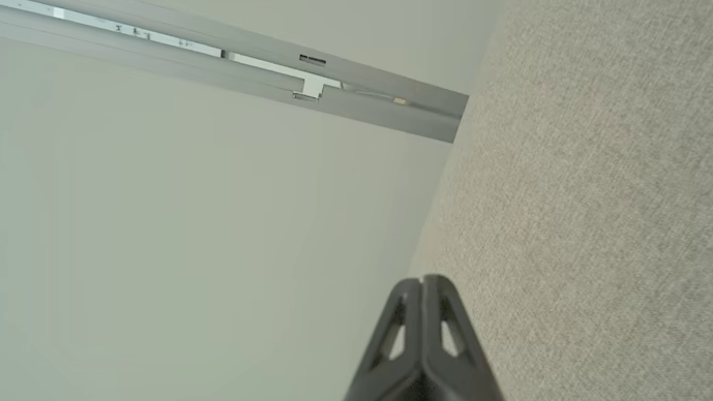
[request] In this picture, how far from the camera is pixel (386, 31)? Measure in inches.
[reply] 27.5 in
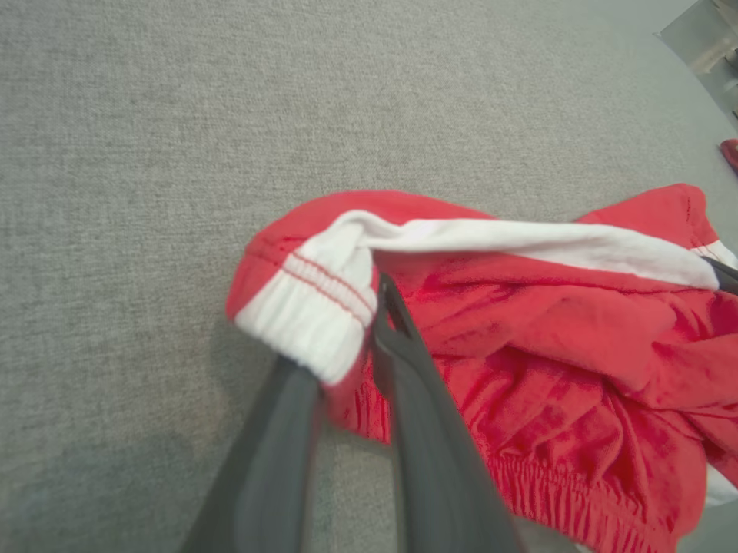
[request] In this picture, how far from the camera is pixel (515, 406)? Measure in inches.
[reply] 5.4 in
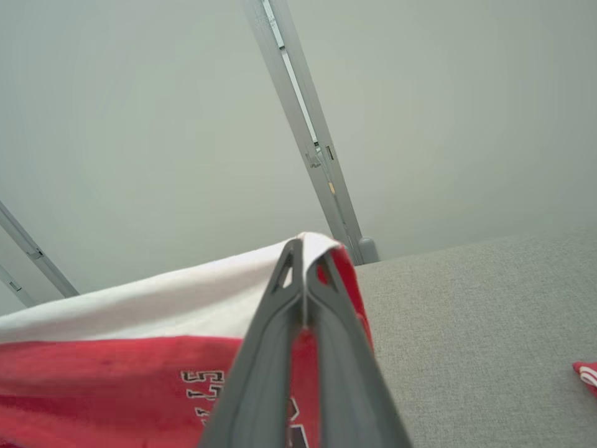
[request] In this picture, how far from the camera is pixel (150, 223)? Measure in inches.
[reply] 34.6 in
